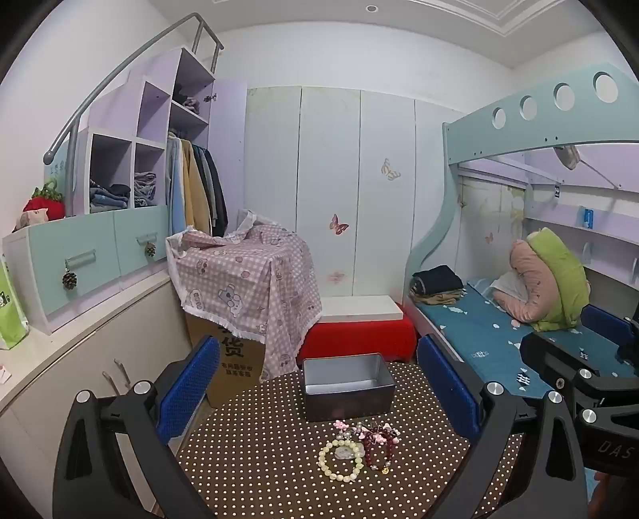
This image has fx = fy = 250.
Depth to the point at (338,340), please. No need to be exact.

about 57 in

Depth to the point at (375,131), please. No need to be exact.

about 58 in

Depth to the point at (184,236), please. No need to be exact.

about 36 in

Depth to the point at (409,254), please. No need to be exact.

about 67 in

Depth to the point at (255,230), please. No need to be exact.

about 58 in

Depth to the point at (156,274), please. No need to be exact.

about 36 in

